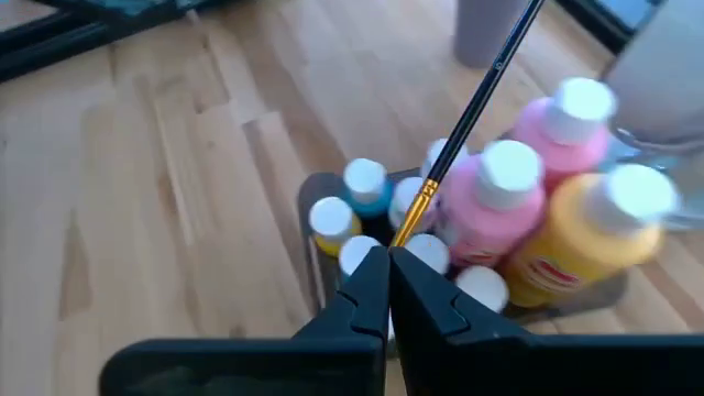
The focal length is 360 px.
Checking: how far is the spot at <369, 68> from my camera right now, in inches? 16.2 in
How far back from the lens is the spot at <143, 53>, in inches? 18.1 in
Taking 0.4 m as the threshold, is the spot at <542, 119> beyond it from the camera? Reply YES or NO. NO
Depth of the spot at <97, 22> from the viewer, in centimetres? 46.3 cm
